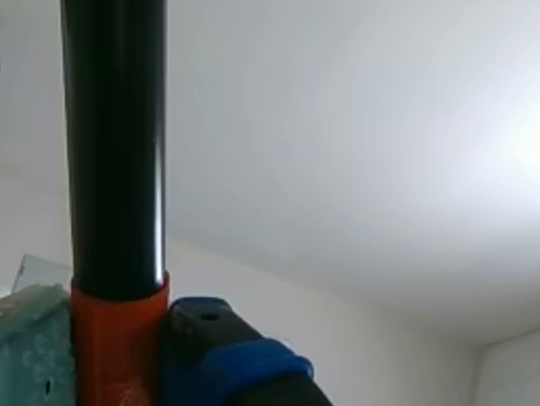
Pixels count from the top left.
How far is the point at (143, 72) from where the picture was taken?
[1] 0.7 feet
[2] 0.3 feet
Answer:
2
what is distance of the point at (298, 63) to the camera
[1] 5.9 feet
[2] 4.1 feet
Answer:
1
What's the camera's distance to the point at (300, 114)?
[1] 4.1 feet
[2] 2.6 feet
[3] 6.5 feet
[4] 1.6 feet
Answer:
3
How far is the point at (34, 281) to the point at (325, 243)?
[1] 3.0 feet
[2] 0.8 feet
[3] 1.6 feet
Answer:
1
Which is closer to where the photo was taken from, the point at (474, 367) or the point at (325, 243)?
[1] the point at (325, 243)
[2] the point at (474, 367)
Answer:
1
